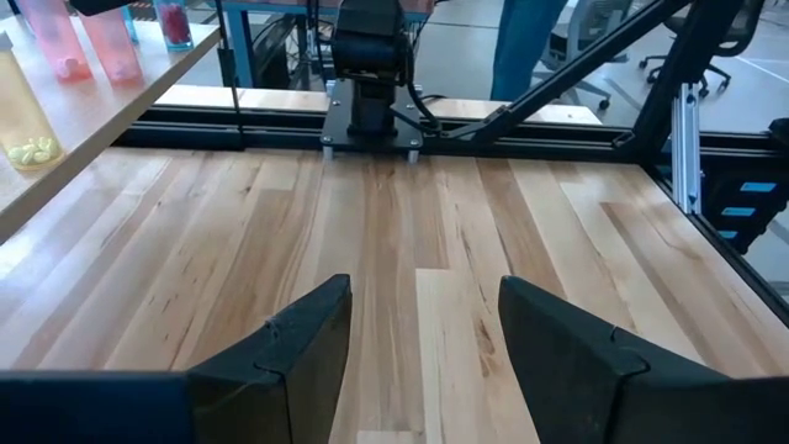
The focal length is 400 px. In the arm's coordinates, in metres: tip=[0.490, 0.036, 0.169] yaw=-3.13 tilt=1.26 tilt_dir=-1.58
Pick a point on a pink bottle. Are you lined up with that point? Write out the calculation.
Pink bottle: at (67, 63)
Spot straight below the gripper: below the image
Error right in the image ≈ -0.238 m
Error up in the image ≈ 0.209 m
Image right, in the arm's axes = (cos(yaw), sin(yaw)) = (cos(-3.13), sin(-3.13)) = (-1.000, -0.012)
Image up, in the arm's axes = (-sin(yaw), cos(yaw)) = (0.012, -1.000)
Move = error right × image right + error up × image up = -0.238 × (-1.000, -0.012) + 0.209 × (0.012, -1.000) = (0.241, -0.206) m
Target = tip + move = (0.490, 0.036) + (0.241, -0.206) = (0.731, -0.170) m
Distance to move = √(0.241² + (-0.206)²) = 0.317 m
Lined up (within 0.02 m)? 0.317 ≥ 0.02, so no
